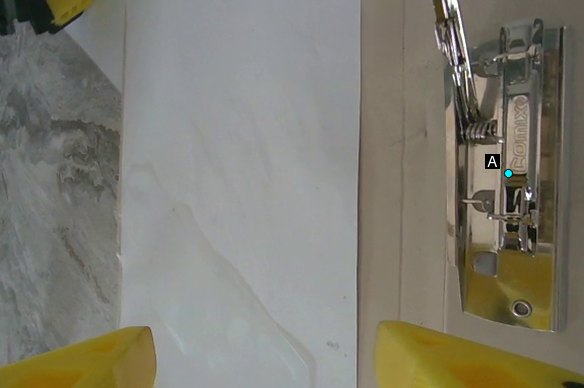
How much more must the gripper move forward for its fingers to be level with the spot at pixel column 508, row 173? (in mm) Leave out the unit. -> 53
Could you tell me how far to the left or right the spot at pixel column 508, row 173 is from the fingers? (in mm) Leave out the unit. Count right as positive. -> +82
